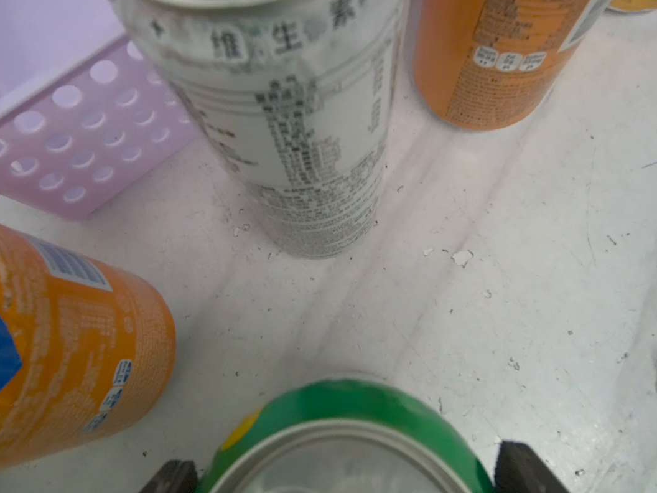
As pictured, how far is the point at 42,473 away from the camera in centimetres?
17.5

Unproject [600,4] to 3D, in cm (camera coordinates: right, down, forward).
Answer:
(8.3, -6.9, 12.7)

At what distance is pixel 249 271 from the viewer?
7.40 inches

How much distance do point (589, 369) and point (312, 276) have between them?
12.0 cm

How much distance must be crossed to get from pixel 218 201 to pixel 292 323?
0.063 meters

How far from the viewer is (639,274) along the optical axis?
0.183 metres

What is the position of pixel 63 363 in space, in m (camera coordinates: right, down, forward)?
(-0.068, 0.028, 0.106)

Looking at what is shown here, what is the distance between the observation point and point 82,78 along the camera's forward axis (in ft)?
0.422

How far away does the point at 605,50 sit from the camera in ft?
0.667

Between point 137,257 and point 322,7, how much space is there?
16.0cm

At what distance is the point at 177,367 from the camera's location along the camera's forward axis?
181 mm

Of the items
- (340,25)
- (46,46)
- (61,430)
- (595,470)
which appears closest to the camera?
(340,25)

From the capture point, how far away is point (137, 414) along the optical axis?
0.515 feet

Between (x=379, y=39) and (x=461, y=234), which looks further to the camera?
(x=461, y=234)

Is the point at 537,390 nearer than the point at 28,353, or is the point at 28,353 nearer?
the point at 28,353

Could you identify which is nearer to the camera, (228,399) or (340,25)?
(340,25)

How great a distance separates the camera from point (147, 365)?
0.150 meters

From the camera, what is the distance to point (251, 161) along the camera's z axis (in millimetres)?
93

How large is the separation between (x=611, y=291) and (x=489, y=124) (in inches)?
3.32

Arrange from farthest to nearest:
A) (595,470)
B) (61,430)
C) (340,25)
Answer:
1. (595,470)
2. (61,430)
3. (340,25)

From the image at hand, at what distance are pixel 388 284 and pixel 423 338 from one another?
0.084ft

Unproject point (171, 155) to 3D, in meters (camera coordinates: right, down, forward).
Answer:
(-0.074, -0.040, 0.194)

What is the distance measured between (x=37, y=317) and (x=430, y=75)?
16.4cm
